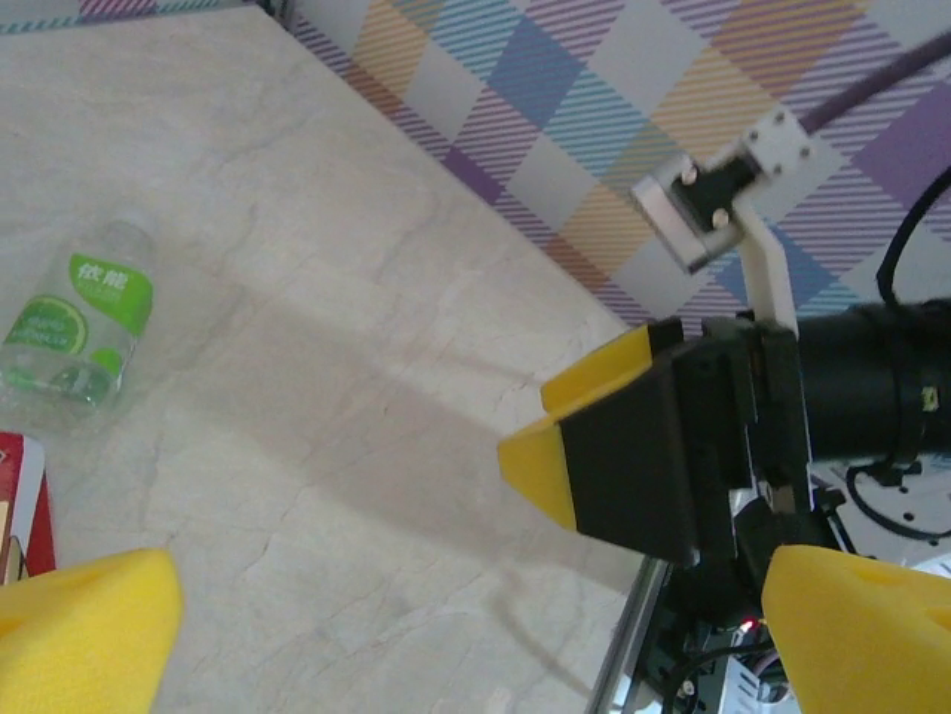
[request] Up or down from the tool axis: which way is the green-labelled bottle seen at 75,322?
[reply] down
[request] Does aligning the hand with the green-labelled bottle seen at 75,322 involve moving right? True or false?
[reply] false
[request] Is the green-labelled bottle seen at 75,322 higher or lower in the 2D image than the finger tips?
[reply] higher
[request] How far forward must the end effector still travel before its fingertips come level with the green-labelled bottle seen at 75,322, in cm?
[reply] 23.6 centimeters
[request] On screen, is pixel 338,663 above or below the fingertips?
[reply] below
